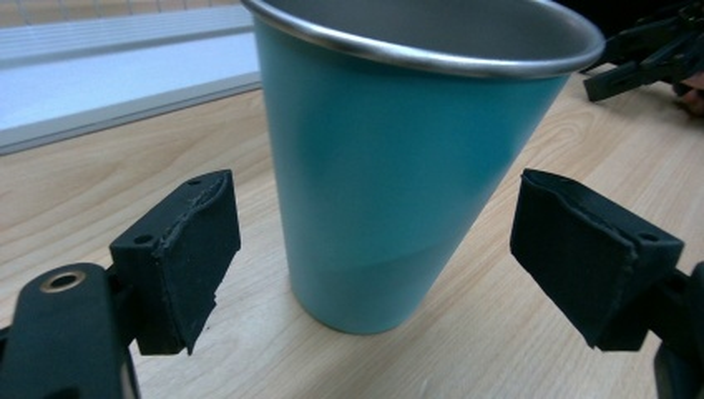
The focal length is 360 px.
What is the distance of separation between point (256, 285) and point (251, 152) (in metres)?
0.10

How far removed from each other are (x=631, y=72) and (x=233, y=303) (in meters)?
0.38

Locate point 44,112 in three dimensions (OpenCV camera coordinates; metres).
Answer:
(-0.178, -0.051, 0.207)

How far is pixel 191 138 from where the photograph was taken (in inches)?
8.92

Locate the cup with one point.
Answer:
(399, 167)

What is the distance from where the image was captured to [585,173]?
0.862ft

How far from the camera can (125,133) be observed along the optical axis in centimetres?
22.1

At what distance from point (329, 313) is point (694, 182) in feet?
1.01

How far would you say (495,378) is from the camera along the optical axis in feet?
0.47

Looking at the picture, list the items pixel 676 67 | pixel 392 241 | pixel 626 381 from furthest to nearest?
pixel 676 67, pixel 626 381, pixel 392 241

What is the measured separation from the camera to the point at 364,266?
0.12 m

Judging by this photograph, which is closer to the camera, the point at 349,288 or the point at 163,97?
the point at 349,288

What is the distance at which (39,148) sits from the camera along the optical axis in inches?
7.92

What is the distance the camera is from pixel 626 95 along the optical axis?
1.287 ft

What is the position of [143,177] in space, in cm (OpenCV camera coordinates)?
(-11.4, -1.2, 19.6)

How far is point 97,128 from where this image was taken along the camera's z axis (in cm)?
22.0

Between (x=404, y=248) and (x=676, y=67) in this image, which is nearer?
(x=404, y=248)

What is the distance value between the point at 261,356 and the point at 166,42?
276 mm
